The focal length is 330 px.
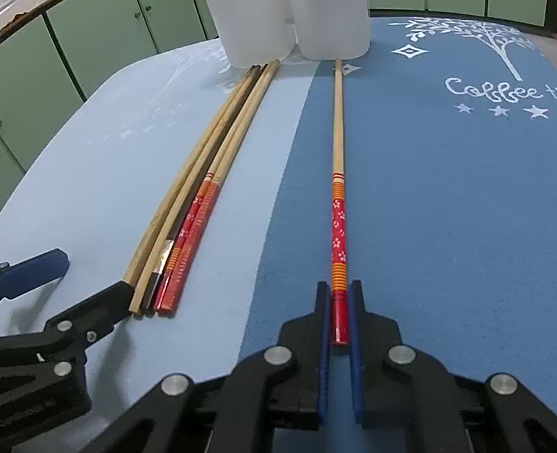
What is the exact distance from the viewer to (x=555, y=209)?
122 millimetres

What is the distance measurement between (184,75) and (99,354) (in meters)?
0.29

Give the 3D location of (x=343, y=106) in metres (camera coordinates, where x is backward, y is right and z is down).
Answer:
(-0.214, 0.043, -0.083)

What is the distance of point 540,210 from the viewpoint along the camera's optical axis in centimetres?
12.4

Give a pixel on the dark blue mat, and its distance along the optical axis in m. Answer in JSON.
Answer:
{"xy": [498, 210], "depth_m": 0.133}

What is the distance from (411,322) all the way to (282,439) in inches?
2.63

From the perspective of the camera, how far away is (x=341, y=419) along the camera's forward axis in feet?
0.33

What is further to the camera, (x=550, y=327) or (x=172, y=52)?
(x=172, y=52)

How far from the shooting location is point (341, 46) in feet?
0.83

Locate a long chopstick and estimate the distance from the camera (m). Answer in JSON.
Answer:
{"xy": [338, 160], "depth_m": 0.174}

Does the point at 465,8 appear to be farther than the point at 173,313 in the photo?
Yes

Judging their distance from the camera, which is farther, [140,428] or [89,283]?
[89,283]

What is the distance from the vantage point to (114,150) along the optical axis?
26.9 cm

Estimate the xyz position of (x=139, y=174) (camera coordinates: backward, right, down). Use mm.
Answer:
(-229, -106, -37)

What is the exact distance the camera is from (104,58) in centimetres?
125.8

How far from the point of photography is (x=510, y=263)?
0.12 meters

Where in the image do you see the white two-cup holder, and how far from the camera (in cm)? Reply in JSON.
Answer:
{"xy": [283, 0], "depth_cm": 23.7}

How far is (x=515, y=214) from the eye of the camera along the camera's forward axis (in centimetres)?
12.8

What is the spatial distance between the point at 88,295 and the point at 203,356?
0.09m

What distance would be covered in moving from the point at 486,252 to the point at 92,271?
0.22 m
